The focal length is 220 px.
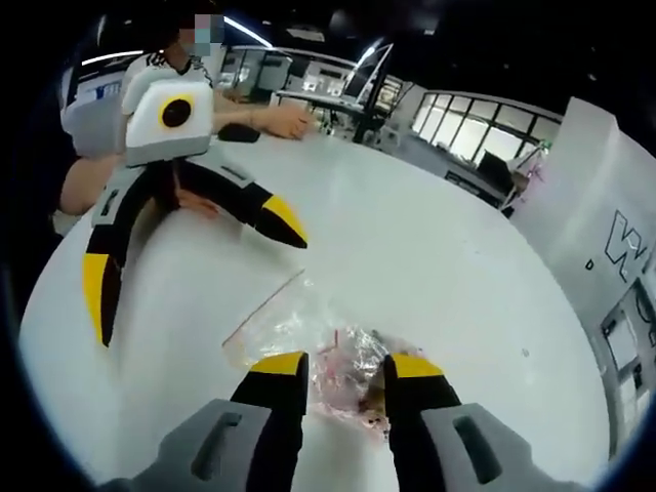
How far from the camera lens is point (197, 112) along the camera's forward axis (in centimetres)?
10.9

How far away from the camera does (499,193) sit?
2.043m

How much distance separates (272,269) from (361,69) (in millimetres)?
813

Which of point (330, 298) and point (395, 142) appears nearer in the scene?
point (330, 298)

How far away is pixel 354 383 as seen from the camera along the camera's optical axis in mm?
119

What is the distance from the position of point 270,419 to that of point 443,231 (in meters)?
0.393

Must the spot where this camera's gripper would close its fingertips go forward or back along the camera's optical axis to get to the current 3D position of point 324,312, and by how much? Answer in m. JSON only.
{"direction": "forward", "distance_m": 0.038}

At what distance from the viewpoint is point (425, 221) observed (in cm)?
36.7

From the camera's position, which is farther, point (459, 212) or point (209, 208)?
point (459, 212)

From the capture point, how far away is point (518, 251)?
1.663 feet

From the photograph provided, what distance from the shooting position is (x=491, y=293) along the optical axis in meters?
0.268

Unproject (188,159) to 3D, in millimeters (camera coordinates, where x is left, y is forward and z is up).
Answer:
(130, 139, 81)

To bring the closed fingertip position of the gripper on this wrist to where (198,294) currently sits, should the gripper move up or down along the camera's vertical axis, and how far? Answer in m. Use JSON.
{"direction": "up", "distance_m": 0.025}

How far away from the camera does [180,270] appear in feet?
0.474

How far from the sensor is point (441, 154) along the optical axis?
84.24 inches

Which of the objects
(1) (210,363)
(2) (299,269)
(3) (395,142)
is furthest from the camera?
(3) (395,142)

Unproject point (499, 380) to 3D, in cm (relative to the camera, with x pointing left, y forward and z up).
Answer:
(-17.2, 15.3, -13.6)

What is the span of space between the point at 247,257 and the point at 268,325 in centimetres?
6.8

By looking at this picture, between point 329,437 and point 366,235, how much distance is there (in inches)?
8.68

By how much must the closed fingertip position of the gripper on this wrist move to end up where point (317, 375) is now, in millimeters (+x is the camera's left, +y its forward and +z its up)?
(25, -8, -21)

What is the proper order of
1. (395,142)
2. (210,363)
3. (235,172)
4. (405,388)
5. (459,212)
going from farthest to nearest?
(395,142)
(459,212)
(235,172)
(210,363)
(405,388)

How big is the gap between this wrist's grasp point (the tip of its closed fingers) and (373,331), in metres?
0.040

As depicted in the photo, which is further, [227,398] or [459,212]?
[459,212]

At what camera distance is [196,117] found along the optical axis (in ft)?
0.366

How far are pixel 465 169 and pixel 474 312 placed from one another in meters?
2.361

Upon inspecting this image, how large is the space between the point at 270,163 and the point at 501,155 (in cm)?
396.7

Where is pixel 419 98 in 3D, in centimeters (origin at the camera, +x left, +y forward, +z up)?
(-197.0, 401.9, 380.5)
